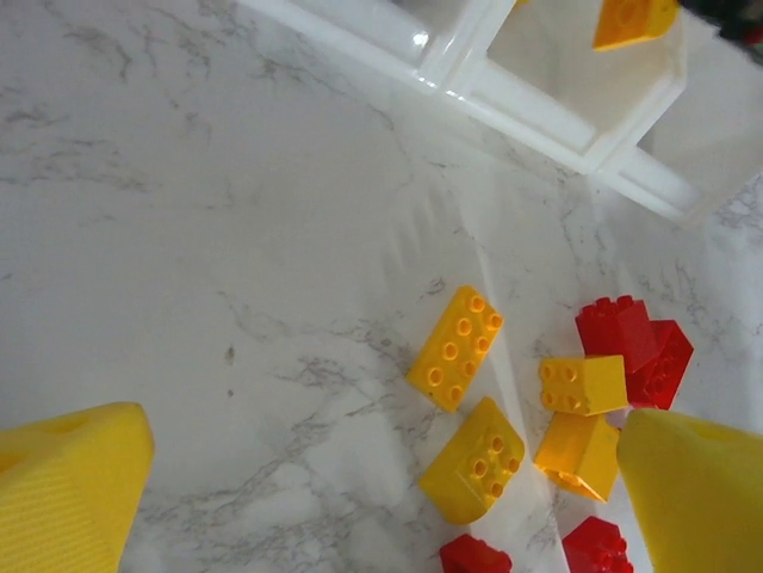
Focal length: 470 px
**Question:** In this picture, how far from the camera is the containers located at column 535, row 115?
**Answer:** approximately 25.8 cm

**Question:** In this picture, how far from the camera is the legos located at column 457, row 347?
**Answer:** approximately 24.6 cm

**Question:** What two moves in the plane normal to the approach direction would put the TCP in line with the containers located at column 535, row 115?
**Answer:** right by 8.2 cm; up by 2.7 cm

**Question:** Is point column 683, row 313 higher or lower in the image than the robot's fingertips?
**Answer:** higher

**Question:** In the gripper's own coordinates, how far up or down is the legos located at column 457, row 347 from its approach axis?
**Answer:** down by 7.8 cm

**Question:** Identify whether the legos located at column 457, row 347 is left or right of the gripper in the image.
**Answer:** right

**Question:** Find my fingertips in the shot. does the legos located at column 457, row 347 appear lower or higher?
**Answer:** higher

